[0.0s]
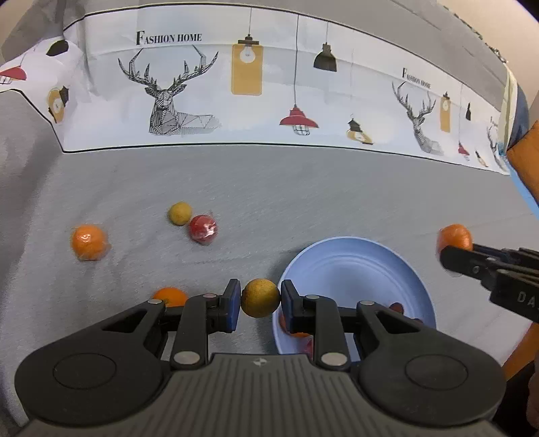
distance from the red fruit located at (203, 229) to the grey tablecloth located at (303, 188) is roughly 6.5 in
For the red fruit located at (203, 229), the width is 1.3 in.
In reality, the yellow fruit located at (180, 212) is 1.2 in wide.
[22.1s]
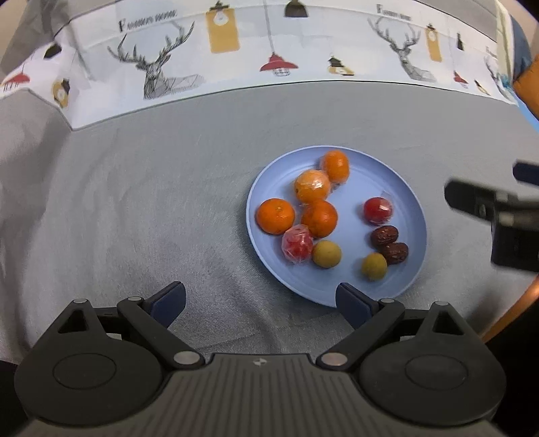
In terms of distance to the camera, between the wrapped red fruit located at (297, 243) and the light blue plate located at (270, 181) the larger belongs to the light blue plate.
